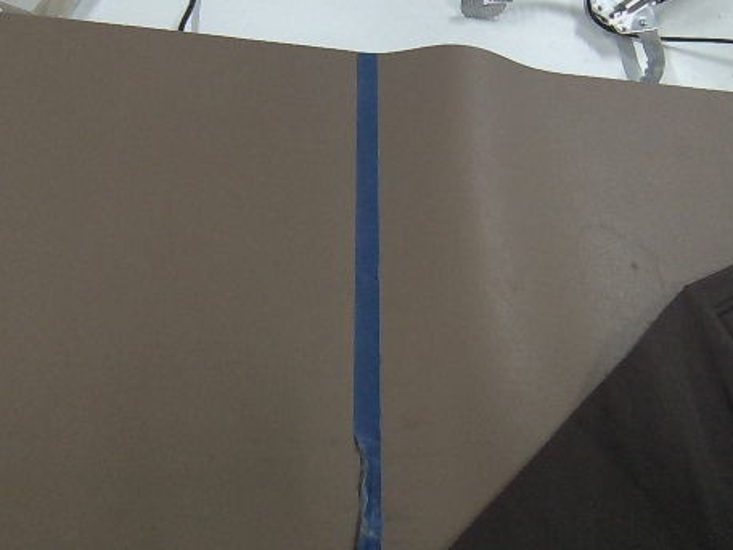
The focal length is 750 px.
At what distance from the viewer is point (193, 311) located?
0.968ft

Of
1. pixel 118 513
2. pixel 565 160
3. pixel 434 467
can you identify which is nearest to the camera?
pixel 118 513

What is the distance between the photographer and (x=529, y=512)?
27.1 centimetres

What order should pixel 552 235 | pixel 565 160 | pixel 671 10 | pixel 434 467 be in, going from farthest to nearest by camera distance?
1. pixel 671 10
2. pixel 565 160
3. pixel 552 235
4. pixel 434 467

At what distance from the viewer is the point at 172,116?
34.2 cm

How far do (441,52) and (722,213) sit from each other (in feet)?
0.524

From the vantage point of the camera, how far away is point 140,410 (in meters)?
0.273

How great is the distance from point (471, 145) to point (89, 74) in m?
0.182

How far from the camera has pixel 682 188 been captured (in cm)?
36.0

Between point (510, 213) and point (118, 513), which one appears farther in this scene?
point (510, 213)

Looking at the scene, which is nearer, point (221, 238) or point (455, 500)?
point (455, 500)

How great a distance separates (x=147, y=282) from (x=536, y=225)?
0.558 feet

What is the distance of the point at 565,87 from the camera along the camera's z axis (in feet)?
1.262

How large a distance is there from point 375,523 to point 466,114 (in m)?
0.199

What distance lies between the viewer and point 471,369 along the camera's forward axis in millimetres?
298

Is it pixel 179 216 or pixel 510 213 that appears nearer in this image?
pixel 179 216

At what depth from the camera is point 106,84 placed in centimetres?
34.7

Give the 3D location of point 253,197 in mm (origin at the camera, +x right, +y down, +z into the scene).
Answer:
(-49, -34, 325)

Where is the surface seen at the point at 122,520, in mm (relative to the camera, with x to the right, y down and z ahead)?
(-81, 81, 253)

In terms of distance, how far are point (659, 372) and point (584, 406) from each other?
3.9 centimetres

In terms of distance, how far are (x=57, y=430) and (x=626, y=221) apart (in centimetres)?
25.5

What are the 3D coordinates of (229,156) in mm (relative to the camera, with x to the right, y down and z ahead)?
(-62, -53, 335)

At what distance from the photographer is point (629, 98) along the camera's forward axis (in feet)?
1.270
